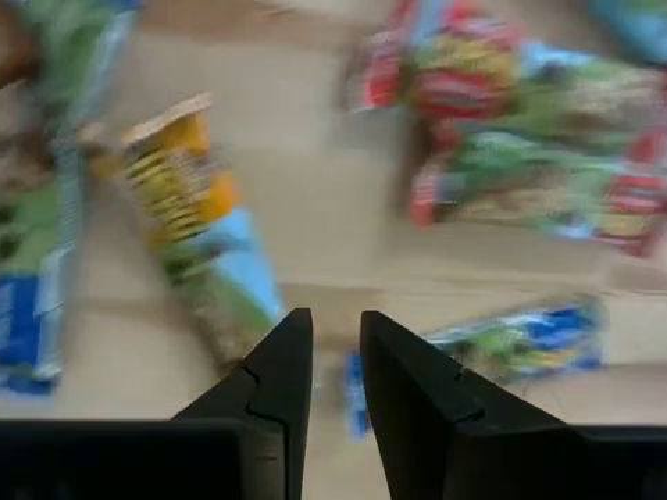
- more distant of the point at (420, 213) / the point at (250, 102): The point at (420, 213)
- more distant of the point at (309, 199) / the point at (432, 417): The point at (309, 199)
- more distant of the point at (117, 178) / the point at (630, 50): The point at (630, 50)
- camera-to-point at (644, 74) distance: 17.3 centimetres
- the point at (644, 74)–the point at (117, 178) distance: 19.1 centimetres
